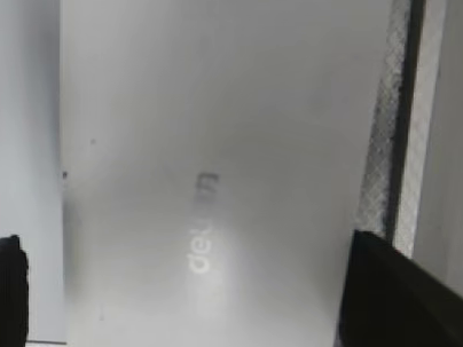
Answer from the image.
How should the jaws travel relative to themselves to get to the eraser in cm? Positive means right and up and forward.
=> +0.7, +2.7, -0.4
